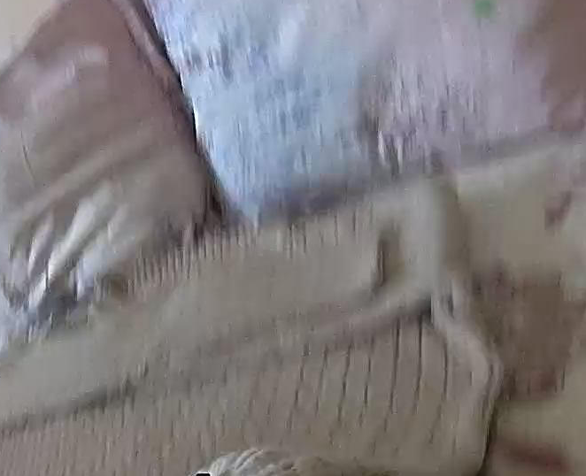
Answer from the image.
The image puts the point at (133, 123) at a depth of 51.5 cm.
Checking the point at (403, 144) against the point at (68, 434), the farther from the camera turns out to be the point at (403, 144).
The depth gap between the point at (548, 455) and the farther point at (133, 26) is 33.7 cm.
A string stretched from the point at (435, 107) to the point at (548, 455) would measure 32.0 cm.
